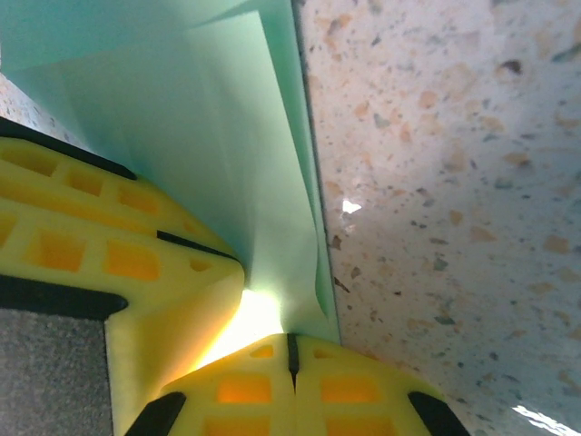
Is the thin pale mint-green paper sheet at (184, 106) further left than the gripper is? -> yep
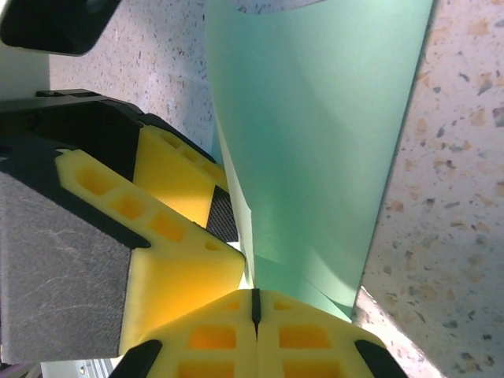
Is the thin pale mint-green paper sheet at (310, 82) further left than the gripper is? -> nope
